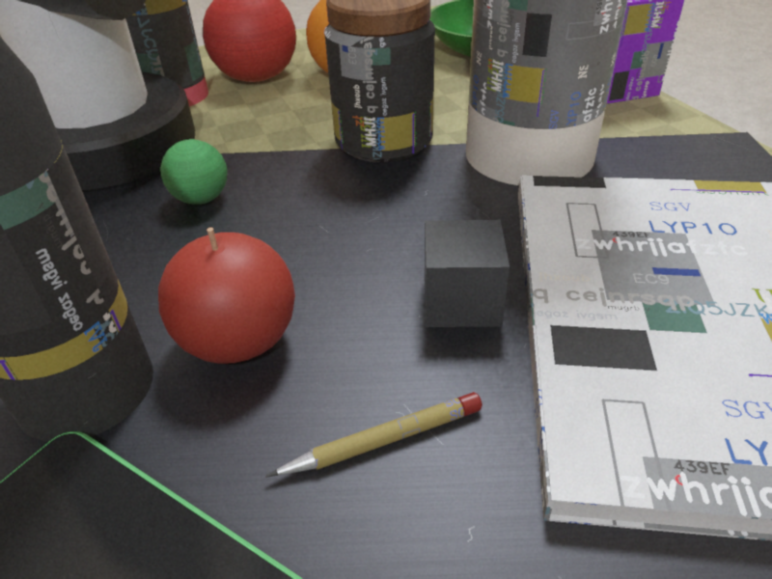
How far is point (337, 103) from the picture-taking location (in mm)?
416

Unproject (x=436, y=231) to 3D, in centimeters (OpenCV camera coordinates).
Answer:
(2.5, -2.9, 30.5)

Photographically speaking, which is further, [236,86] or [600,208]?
[236,86]

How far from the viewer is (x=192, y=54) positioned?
49.9 cm

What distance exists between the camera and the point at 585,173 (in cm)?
41.1

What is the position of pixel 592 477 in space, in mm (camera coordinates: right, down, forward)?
(75, 68, 226)

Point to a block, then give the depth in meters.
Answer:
(465, 273), 0.285 meters

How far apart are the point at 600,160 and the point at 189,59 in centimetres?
32.5

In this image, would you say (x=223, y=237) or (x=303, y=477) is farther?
(x=223, y=237)

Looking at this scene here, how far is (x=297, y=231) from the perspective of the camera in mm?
374

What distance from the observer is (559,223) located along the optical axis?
1.137ft

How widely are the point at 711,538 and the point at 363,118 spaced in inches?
11.93

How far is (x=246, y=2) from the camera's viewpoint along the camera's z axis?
19.62 inches

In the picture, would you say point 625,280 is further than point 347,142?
No

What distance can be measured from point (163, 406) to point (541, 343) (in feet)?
0.56

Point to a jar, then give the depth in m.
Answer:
[381,76], 0.388 m

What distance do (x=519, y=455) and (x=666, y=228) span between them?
167 millimetres

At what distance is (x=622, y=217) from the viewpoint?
349mm

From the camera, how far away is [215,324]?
0.850 feet
